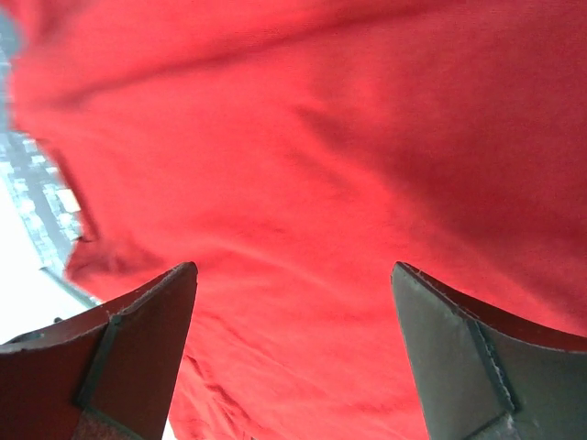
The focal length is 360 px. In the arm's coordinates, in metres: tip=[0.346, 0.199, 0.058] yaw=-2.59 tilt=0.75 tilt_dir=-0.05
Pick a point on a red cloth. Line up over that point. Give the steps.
Red cloth: at (300, 146)
Spot straight below the gripper: (349, 228)
Offset right in the image ≈ -0.029 m
Offset up in the image ≈ 0.038 m
Image right, in the arm's axes = (cos(yaw), sin(yaw)) = (cos(-2.59), sin(-2.59)) = (-0.852, -0.524)
Image up, in the arm's axes = (-sin(yaw), cos(yaw)) = (0.524, -0.852)
Move = offset right * image right + offset up * image up = -0.029 * (-0.852, -0.524) + 0.038 * (0.524, -0.852) = (0.045, -0.017) m
New position = tip + move = (0.346, 0.199) + (0.045, -0.017) = (0.391, 0.182) m
Length of the move = sqrt(0.045^2 + (-0.017)^2) = 0.048 m
Lined up to begin with (within 0.02 m)? 0.048 >= 0.02, so no
